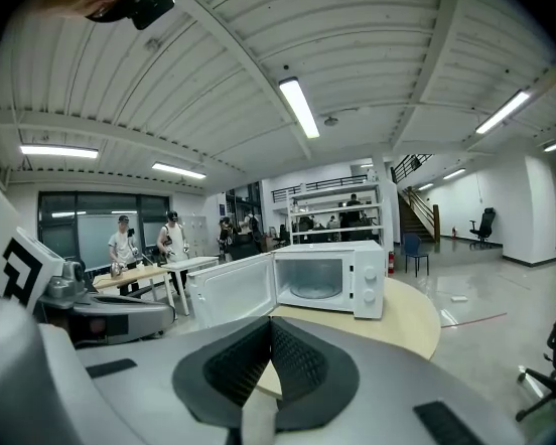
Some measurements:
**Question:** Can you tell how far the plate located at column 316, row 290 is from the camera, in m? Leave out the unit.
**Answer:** 0.659

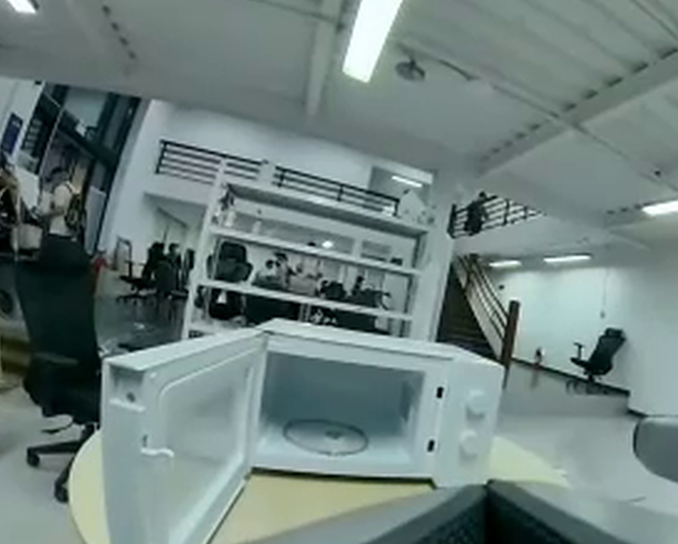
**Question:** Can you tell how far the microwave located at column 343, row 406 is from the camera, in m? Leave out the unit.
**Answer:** 0.865

